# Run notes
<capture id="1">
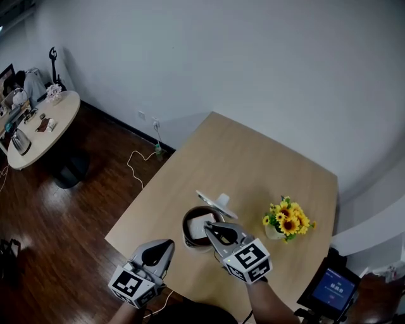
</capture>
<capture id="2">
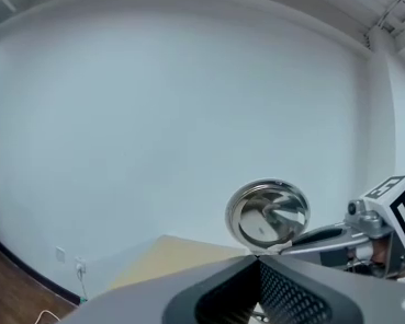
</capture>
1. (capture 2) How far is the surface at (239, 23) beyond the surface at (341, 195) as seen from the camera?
161 millimeters
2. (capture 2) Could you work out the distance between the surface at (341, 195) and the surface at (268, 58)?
1043 millimeters
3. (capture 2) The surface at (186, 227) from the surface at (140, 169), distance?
400 millimeters
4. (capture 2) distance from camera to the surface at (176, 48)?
989 millimeters
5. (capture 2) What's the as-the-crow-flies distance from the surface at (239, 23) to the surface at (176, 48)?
489 millimeters
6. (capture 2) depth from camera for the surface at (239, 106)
920 millimeters
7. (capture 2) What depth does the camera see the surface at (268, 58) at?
934 millimeters
